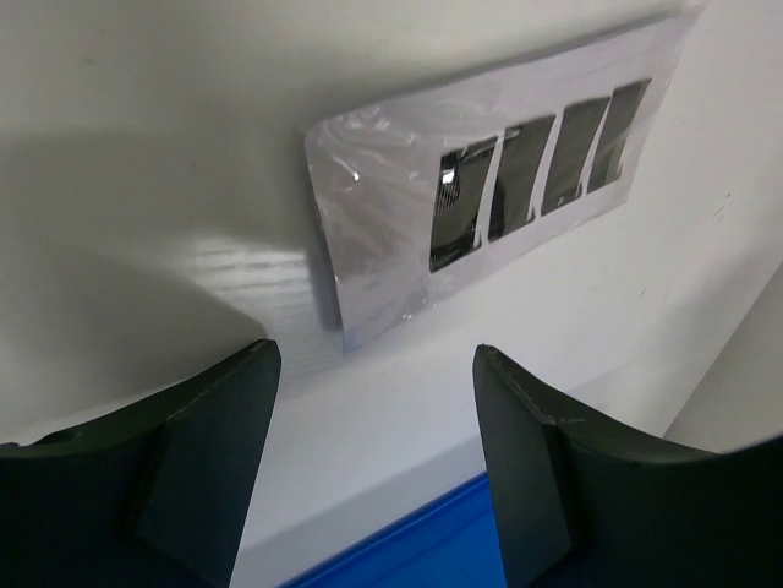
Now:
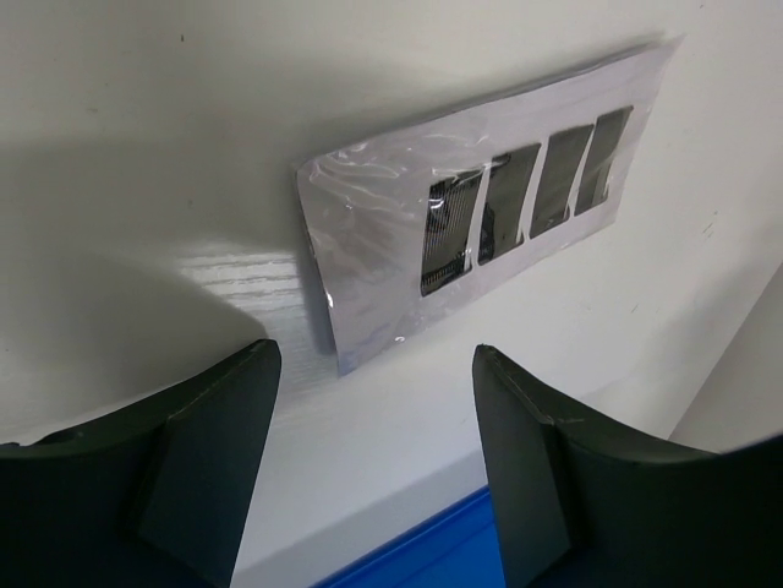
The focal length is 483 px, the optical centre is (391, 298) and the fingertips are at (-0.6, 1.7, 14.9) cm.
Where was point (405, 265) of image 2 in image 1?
[414, 238]
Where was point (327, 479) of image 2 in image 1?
[332, 459]
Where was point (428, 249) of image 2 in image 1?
[438, 222]
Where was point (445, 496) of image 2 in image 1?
[448, 479]
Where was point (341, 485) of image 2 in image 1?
[346, 465]
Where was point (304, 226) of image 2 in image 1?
[311, 195]
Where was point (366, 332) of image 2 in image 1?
[373, 308]
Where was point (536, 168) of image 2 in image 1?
[550, 141]
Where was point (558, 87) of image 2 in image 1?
[575, 55]
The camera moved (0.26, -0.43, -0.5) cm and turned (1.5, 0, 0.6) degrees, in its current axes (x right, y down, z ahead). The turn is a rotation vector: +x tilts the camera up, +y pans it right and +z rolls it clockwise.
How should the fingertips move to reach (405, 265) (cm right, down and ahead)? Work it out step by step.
Same point in image 1: (414, 238)
Lens distortion: small
With the camera's turn undone = (414, 238) rotated by (-1.5, 0, -0.6) degrees = (413, 251)
Parallax in y = 251 − 265 = -14 px
Pixels from centre = 251 − 298 = -47 px
Depth = (focal length × move down − pixels from centre × move ahead) ÷ parallax = (483 × (-0.43) − (-47) × (-0.5)) ÷ (-14) = (-207.69 − 23.5) ÷ (-14) = -231.19 ÷ (-14) = 16.5 cm
Right of the camera = (x − centre x) × depth ÷ focal length = (405 − 391) × 16.5 ÷ 483 = 0.5 cm
Down from the camera = (y − centre y) × depth ÷ focal length = (265 − 298) × 16.5 ÷ 483 = -1.1 cm
From the fingertips = (right, down, depth) − fingertips = (0.5, -1.1, 16.5) − (-0.6, 1.7, 14.9) = (1.1, -2.8, 1.6) cm
Between the fingers? no
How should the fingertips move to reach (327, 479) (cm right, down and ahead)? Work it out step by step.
Same point in image 1: (332, 459)
Lens distortion: small
With the camera's turn undone = (332, 459) rotated by (-1.5, 0, -0.6) degrees = (333, 474)
Parallax in x = 333 − 327 = 6 px, too small to triangulate
Estimated depth ≈ 20.7 cm
Right of the camera = (x − centre x) × depth ÷ focal length = (327 − 391) × 20.7 ÷ 483 = -2.7 cm
Down from the camera = (y − centre y) × depth ÷ focal length = (479 − 298) × 20.7 ÷ 483 = 7.8 cm
From the fingertips = (right, down, depth) − fingertips = (-2.7, 7.8, 20.7) − (-0.6, 1.7, 14.9) = (-2.1, 6.1, 5.8) cm
Between the fingers? no
